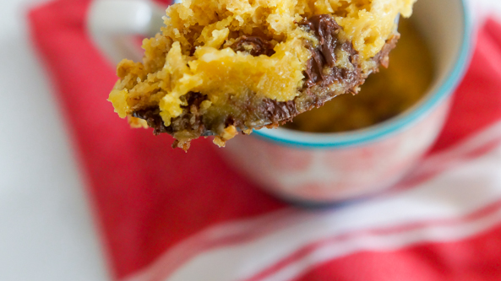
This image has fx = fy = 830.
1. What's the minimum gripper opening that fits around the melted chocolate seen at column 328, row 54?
Maybe 10 mm.
